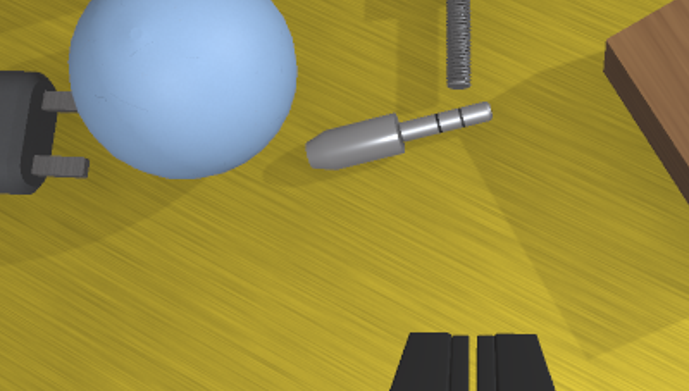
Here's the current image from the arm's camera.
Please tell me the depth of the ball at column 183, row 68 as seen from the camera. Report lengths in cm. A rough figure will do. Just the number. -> 26
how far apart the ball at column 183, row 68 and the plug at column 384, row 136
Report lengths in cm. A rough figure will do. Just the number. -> 7
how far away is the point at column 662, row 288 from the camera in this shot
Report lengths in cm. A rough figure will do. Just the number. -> 28
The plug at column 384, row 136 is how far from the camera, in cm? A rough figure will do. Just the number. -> 29
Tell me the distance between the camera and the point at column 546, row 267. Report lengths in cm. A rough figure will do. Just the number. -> 29
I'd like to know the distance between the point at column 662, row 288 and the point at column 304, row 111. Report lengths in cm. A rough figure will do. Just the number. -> 13
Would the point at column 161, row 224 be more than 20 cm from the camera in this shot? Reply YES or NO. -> YES
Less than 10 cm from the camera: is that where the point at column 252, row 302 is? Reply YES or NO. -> NO
